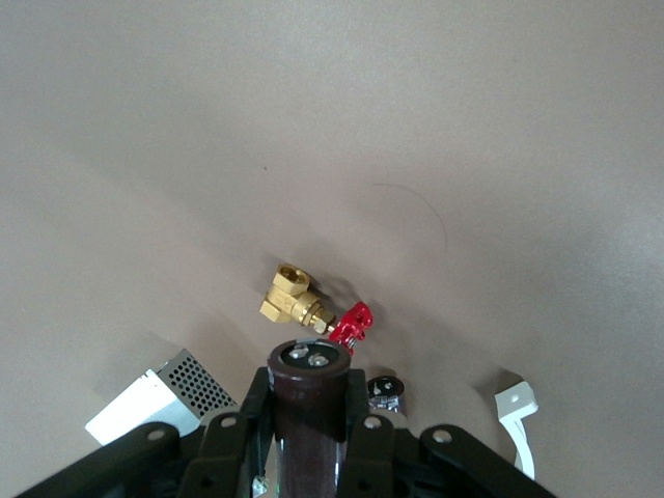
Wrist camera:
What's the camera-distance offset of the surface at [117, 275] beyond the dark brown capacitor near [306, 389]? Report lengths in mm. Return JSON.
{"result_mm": 192}
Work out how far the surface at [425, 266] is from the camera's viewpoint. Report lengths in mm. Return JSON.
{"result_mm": 268}
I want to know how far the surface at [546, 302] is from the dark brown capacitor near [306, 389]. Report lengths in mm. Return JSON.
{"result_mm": 195}
